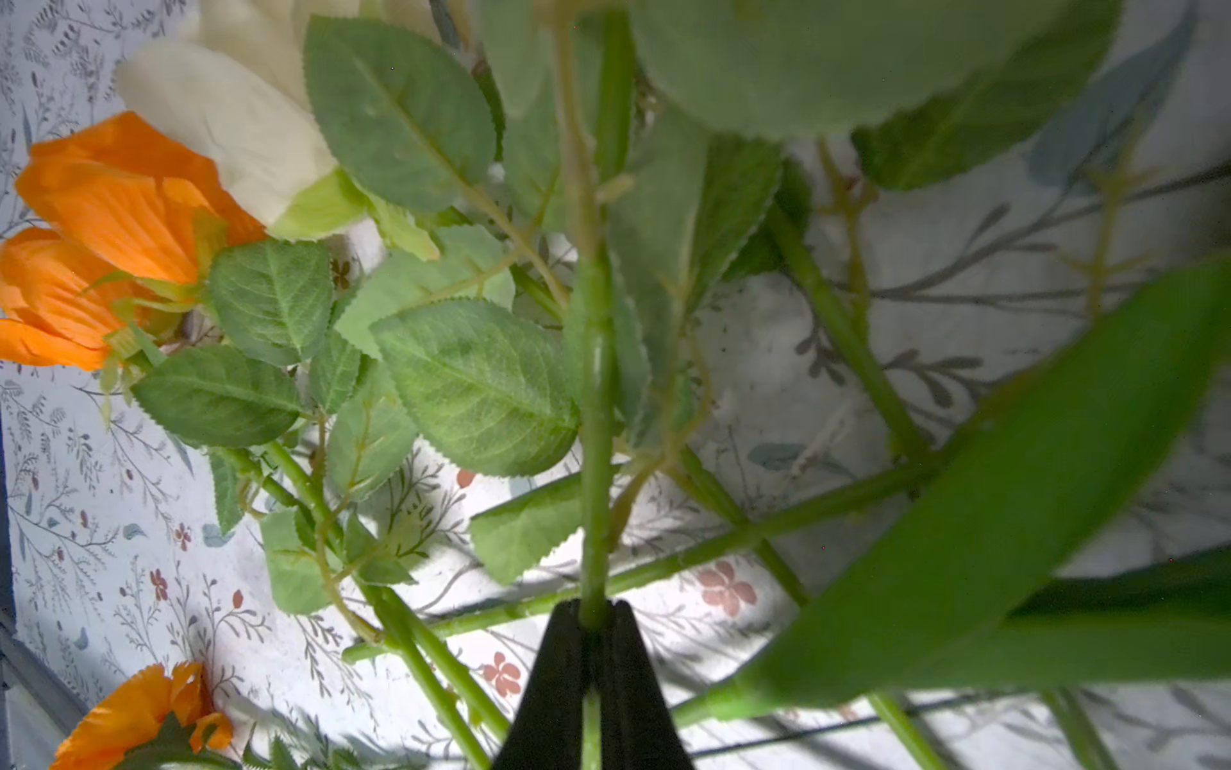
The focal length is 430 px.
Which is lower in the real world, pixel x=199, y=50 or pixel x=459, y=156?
It's pixel x=459, y=156.

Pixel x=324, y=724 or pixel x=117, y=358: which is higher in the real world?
It's pixel x=117, y=358.

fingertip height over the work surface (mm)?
The tips are 34mm up.

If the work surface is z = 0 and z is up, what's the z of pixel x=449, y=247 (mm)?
Its height is 25mm.

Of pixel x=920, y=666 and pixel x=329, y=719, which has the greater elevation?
It's pixel x=920, y=666.

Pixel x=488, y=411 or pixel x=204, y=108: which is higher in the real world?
Pixel x=204, y=108 is higher.

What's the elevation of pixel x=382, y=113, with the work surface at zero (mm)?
Its height is 33mm.

